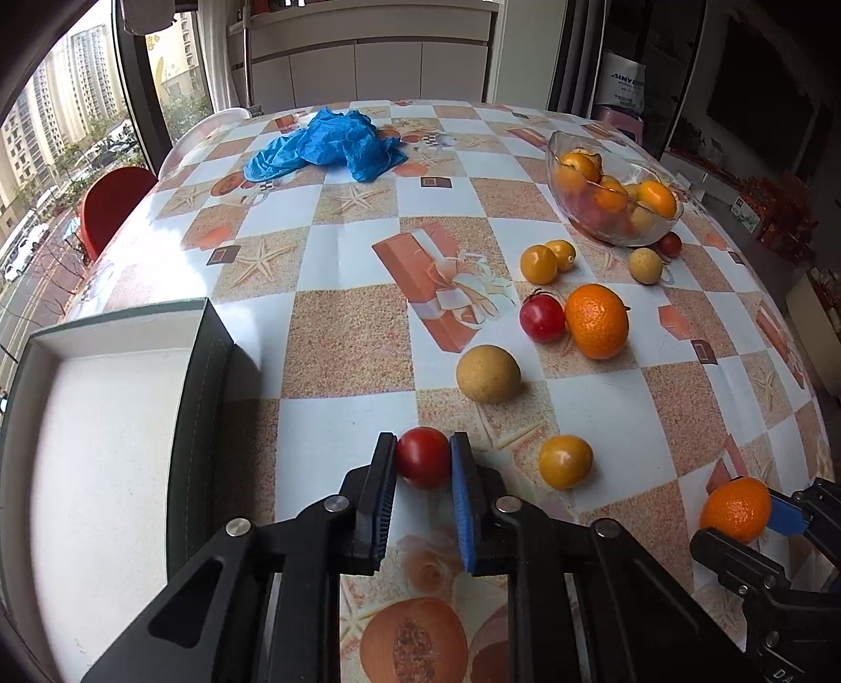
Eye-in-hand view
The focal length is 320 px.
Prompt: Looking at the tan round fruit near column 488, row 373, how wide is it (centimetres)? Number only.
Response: 2.7

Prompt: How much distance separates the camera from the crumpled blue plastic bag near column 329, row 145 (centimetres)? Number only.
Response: 23.0

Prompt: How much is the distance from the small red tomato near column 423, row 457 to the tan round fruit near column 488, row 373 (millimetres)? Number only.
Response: 41

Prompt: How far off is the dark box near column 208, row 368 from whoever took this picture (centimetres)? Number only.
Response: 12.0

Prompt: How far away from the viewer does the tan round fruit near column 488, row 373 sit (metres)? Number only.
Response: 0.125

